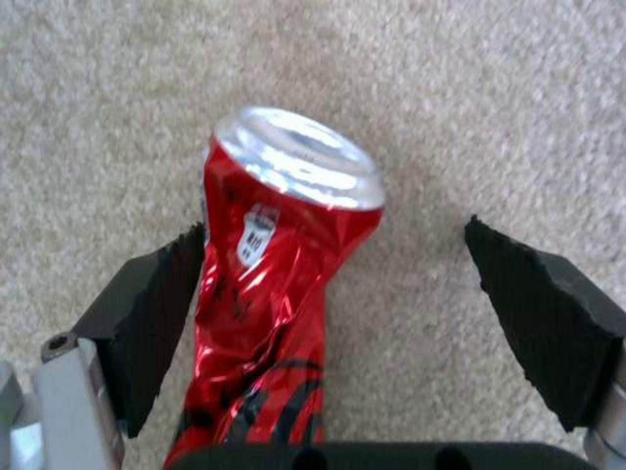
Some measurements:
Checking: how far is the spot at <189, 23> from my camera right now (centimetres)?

14.4 cm

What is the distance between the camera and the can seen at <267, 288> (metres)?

0.109 m

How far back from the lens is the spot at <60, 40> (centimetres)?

15.3 cm

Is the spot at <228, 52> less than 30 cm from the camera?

Yes

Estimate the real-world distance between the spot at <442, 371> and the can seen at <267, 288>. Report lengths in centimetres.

7.2 cm

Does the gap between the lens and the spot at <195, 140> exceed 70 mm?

Yes

